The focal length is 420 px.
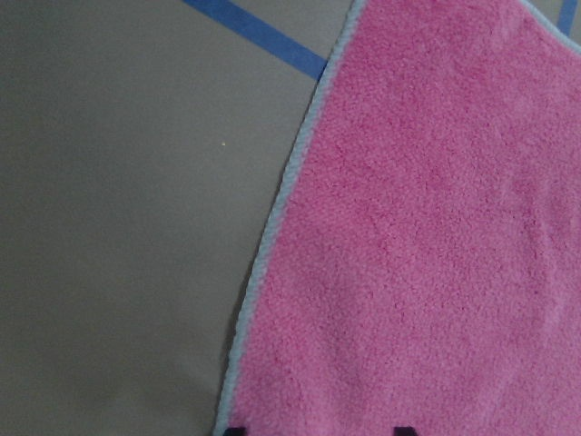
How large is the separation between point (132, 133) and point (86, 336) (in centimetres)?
7.0

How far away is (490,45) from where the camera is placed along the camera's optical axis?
0.668 ft

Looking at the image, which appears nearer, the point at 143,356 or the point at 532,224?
the point at 143,356

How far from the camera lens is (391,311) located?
17.5cm

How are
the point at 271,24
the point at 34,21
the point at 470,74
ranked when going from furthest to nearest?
the point at 470,74 → the point at 271,24 → the point at 34,21

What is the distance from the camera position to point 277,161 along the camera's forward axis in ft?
0.540

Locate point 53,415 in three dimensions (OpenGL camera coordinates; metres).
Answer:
(-0.075, -0.062, -0.133)

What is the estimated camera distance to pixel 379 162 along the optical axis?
0.177m

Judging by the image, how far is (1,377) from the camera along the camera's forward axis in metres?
0.129

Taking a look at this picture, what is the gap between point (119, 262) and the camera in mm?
142

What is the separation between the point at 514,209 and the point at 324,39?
119 millimetres

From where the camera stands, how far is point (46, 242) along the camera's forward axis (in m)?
0.135

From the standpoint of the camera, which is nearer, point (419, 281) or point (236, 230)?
point (236, 230)

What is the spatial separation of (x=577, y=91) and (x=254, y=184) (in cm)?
18.9

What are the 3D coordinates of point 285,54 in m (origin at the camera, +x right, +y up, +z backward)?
(-0.002, 0.066, -0.167)

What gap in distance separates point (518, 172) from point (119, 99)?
0.180 metres

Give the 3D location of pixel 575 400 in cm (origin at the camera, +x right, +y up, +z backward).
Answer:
(14.4, -9.1, -21.1)

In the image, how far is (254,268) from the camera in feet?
0.518

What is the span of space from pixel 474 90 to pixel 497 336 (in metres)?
0.115

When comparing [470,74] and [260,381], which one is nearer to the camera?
[260,381]

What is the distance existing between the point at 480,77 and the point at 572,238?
95 millimetres

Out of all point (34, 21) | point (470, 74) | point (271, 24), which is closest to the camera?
point (34, 21)

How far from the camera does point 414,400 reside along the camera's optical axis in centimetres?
17.8
